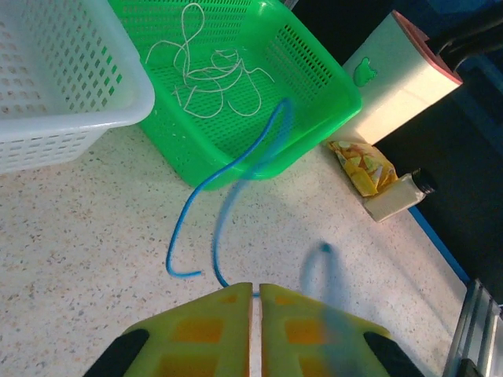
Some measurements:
Input: camera frame (x right, y down, z forward): where is the small yellow packet relative to the fingertip point, in inches?
Output: [7.5, -2.6, 15.8]
Input: If the gripper's fingertips are the origin and the axes are the camera's (x right, y down, z forward), what are the small bottle's coordinates in inches?
Output: [9.5, -1.3, 14.5]
